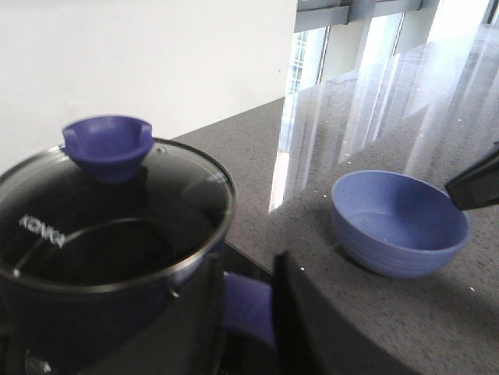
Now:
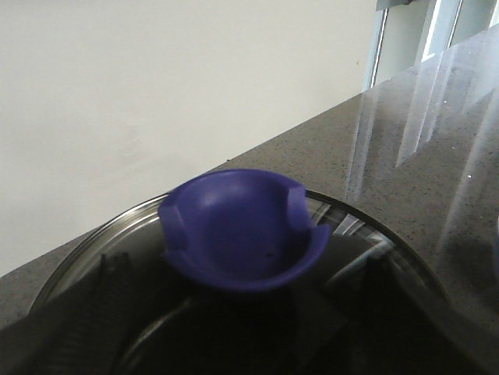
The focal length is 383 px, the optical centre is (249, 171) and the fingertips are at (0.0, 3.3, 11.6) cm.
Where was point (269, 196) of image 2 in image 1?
[129, 129]
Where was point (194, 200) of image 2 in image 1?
[85, 128]
